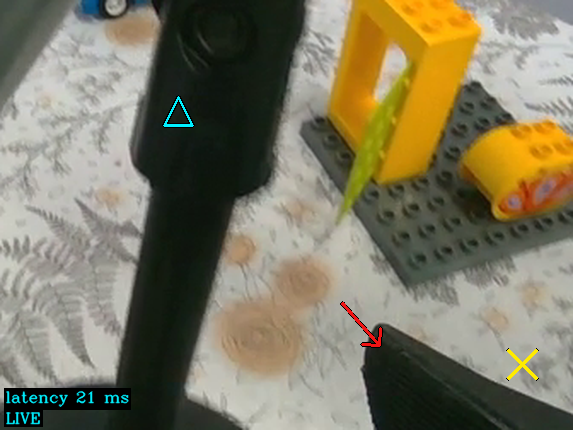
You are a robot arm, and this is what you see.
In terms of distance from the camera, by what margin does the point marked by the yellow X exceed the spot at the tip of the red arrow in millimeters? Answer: 233 mm
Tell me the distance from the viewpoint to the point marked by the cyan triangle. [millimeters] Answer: 110 mm
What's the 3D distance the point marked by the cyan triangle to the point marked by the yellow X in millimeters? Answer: 309 mm
